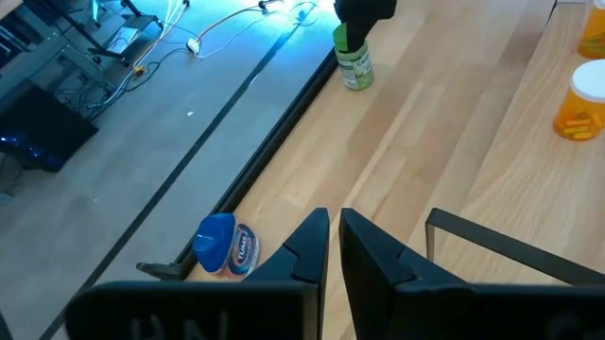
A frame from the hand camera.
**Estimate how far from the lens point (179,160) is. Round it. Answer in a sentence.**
From the lens, point (179,160) is about 1.9 m away.

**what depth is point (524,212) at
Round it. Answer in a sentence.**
Point (524,212) appears at a camera distance of 0.3 m.

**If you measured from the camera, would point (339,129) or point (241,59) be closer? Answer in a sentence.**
Measured from the camera, the closer of point (339,129) and point (241,59) is point (339,129).

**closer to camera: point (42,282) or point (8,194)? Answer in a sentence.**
Comparing how far point (42,282) and point (8,194) are from the camera, the nearer is point (42,282).

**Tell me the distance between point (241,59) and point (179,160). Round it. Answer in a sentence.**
The segment joining point (241,59) and point (179,160) has a length of 0.9 m.

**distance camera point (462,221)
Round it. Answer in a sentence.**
Measured from the camera, point (462,221) is 0.2 m away.

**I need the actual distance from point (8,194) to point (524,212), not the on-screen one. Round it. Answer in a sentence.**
The straight-line distance between point (8,194) and point (524,212) is 3.3 m.

